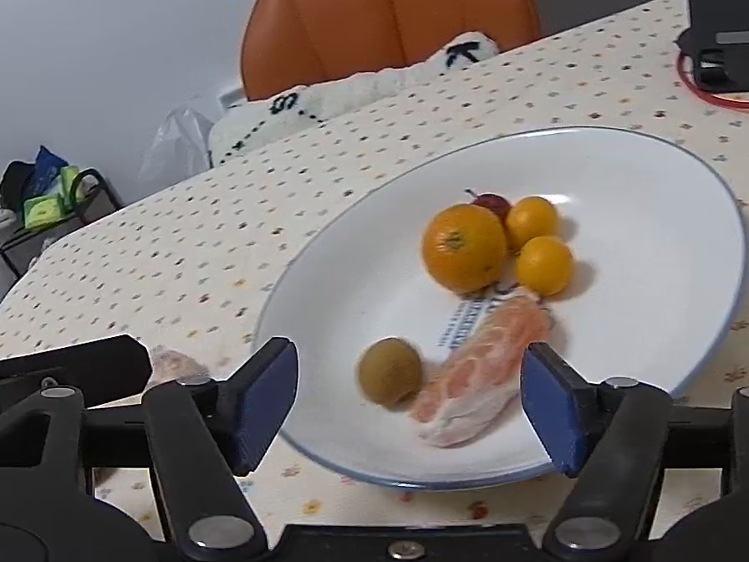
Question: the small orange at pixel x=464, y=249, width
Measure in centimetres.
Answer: Around 3.8 centimetres.

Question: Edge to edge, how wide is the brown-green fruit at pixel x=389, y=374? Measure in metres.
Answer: Around 0.027 metres.

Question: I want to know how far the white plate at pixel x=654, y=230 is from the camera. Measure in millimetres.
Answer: Around 257 millimetres.

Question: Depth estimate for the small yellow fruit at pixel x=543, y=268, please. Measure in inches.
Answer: Around 10.0 inches.

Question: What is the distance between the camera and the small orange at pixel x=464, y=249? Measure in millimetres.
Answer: Around 270 millimetres.

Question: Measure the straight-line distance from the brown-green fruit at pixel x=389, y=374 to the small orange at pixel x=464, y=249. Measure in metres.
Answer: Around 0.065 metres.

